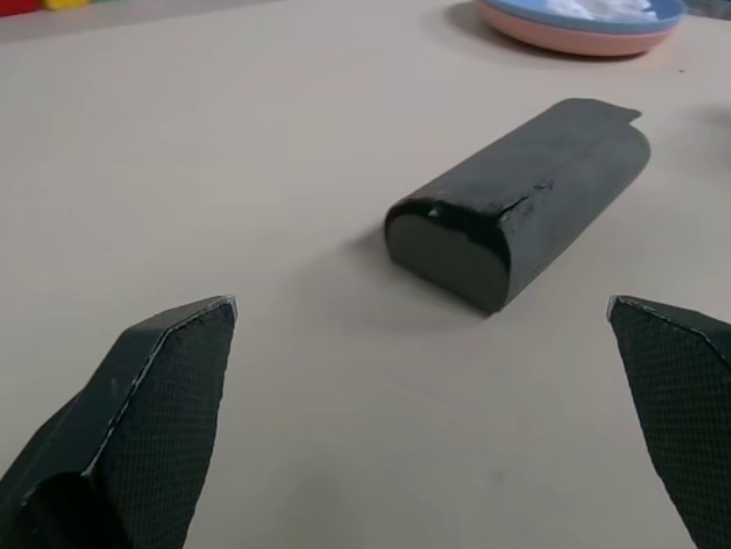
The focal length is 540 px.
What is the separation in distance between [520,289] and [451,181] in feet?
0.16

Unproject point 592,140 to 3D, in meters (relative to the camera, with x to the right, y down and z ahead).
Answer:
(0.103, -0.061, 0.241)

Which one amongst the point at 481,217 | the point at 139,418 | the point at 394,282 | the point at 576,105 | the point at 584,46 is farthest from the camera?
the point at 584,46

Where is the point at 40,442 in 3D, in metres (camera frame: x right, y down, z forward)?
(-0.036, 0.019, 0.060)

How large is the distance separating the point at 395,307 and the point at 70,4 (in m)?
0.48

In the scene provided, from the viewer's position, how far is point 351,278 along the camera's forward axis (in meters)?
0.21

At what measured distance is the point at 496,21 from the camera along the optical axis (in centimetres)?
45.8

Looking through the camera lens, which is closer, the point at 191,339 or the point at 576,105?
the point at 191,339

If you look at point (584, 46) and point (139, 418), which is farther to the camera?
point (584, 46)

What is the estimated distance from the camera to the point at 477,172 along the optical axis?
0.21 meters

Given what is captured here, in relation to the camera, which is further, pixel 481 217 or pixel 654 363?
pixel 481 217

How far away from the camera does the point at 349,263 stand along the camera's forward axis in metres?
0.22

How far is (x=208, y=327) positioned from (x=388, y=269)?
0.14m

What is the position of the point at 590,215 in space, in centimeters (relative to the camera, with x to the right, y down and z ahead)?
(9.8, -2.6, 23.3)

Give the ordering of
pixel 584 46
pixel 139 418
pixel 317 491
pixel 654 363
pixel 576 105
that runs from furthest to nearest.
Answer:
pixel 584 46
pixel 576 105
pixel 317 491
pixel 654 363
pixel 139 418

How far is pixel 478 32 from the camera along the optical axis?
18.54 inches

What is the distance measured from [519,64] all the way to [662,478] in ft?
1.28

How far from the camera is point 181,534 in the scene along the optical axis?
74mm

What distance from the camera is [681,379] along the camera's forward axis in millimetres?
79

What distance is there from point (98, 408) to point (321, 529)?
8.1cm

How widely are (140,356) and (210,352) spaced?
0.02 metres

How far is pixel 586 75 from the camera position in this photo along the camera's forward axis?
1.323ft

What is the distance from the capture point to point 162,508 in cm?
6.9
